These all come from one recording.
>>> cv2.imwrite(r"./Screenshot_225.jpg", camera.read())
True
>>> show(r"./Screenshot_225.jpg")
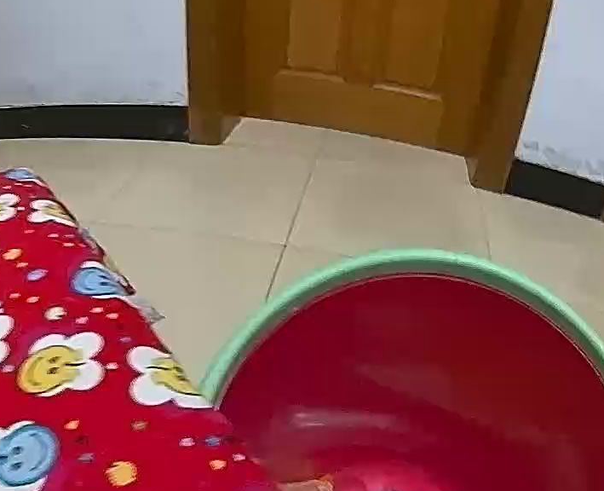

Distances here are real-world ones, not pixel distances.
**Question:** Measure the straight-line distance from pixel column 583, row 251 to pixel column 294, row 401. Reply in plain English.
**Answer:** The distance is about 1301 mm.

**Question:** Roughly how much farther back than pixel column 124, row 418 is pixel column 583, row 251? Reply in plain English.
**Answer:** Pixel column 583, row 251 is 1167 mm farther back.

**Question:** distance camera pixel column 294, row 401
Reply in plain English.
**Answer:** Roughly 322 mm.

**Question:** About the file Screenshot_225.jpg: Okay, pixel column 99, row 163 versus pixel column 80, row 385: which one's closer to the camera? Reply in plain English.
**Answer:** That's pixel column 80, row 385.

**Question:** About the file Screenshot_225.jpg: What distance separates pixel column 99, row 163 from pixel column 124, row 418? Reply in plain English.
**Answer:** ~1518 mm

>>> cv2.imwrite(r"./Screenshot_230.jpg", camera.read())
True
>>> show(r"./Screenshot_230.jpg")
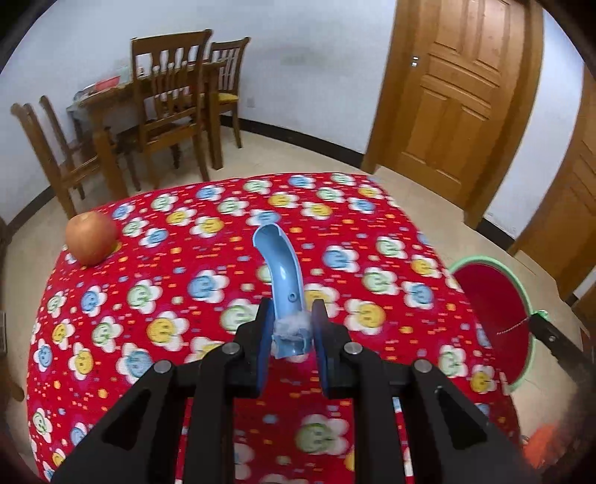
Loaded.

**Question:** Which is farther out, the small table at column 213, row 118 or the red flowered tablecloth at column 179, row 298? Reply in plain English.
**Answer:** That's the small table.

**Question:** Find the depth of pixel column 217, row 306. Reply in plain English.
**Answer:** Approximately 199 mm.

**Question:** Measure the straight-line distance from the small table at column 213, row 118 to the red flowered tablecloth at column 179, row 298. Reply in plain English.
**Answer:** Roughly 1337 mm in a straight line.

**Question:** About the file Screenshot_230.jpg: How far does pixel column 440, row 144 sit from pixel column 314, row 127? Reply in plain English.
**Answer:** ~983 mm

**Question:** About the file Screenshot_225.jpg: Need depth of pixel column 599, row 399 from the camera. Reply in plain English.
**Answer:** The camera is 254 mm from pixel column 599, row 399.

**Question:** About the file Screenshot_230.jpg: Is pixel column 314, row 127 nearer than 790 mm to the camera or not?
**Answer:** nope

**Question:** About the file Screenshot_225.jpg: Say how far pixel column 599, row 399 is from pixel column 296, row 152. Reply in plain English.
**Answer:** They're about 1432 mm apart.

